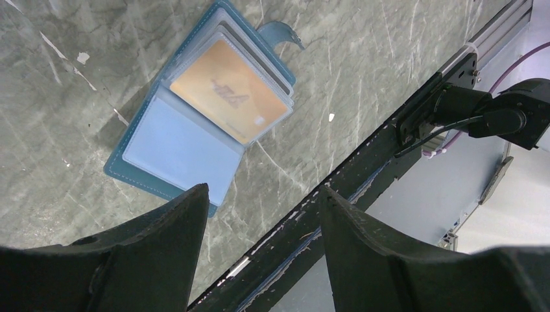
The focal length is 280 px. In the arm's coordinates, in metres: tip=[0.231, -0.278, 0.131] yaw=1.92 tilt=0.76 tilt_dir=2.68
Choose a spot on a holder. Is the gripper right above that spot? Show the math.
Holder: pixel (172, 142)
Spot straight below the gripper: (196, 139)
Error right in the picture: about -0.021 m
Error up in the picture: about 0.002 m
Picture right, in the arm's axes = (cos(yaw), sin(yaw)) = (cos(1.92), sin(1.92)) = (-0.342, 0.940)
Picture up, in the arm's axes = (-sin(yaw), cos(yaw)) = (-0.940, -0.342)
Move = error right * picture right + error up * picture up = -0.021 * (-0.342, 0.940) + 0.002 * (-0.940, -0.342) = (0.005, -0.020) m
Goal = tip + move = (0.231, -0.278) + (0.005, -0.020) = (0.236, -0.298) m
Length of the move = sqrt(0.005^2 + (-0.020)^2) = 0.021 m
Lined up (within 0.02 m)? 0.021 >= 0.02, so no
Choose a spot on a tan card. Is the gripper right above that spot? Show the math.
Tan card: pixel (230, 88)
Spot straight below the gripper: (196, 139)
Error right in the picture: about 0.028 m
Error up in the picture: about 0.039 m
Picture right, in the arm's axes = (cos(yaw), sin(yaw)) = (cos(1.92), sin(1.92)) = (-0.342, 0.940)
Picture up, in the arm's axes = (-sin(yaw), cos(yaw)) = (-0.940, -0.342)
Move = error right * picture right + error up * picture up = 0.028 * (-0.342, 0.940) + 0.039 * (-0.940, -0.342) = (-0.046, 0.013) m
Goal = tip + move = (0.231, -0.278) + (-0.046, 0.013) = (0.185, -0.265) m
Length of the move = sqrt((-0.046)^2 + 0.013^2) = 0.048 m
Lined up (within 0.02 m)? 0.048 >= 0.02, so no
